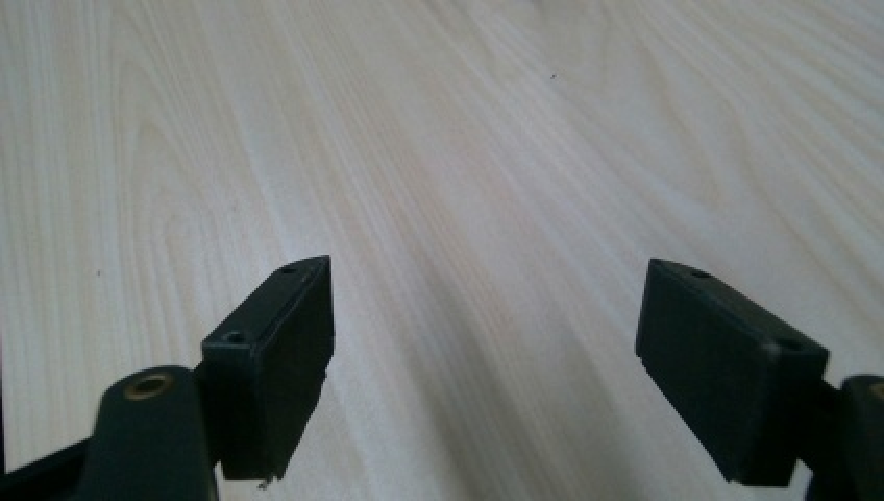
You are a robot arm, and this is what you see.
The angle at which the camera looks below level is 67 degrees.
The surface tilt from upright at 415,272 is 90 degrees.
